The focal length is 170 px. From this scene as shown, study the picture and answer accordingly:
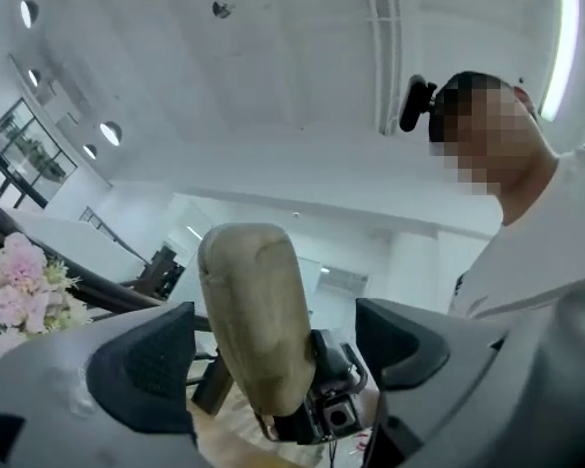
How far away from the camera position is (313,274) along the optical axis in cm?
314.9

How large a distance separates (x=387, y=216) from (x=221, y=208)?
3404 millimetres

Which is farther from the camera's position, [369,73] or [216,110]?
[216,110]

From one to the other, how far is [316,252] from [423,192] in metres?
2.491

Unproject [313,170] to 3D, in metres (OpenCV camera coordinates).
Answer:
(0.244, -0.702, 1.857)

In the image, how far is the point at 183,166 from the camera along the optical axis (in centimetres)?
259.3

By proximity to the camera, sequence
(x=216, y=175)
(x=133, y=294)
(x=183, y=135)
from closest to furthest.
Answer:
(x=133, y=294) < (x=216, y=175) < (x=183, y=135)

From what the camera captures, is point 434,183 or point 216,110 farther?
point 216,110

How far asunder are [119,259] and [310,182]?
7.249 feet

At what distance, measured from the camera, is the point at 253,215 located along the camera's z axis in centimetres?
393.6

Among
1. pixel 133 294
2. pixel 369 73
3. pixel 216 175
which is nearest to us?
pixel 133 294

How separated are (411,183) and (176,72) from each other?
12.338 feet

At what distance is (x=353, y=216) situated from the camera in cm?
162.1

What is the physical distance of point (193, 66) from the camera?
172.4cm

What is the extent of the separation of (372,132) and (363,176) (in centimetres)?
85.1

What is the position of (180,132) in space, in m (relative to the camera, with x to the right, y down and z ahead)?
(-2.398, -2.184, 2.968)

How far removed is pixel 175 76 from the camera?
6.171ft

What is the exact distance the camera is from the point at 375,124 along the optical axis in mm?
1872

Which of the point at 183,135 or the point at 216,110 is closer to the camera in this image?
the point at 216,110

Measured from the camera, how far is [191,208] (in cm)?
319.6

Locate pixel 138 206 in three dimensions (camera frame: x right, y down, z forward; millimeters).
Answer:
(-3218, -524, 2846)

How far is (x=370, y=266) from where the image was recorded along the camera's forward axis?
343.7 centimetres

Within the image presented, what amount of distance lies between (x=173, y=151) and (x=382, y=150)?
386.2 centimetres
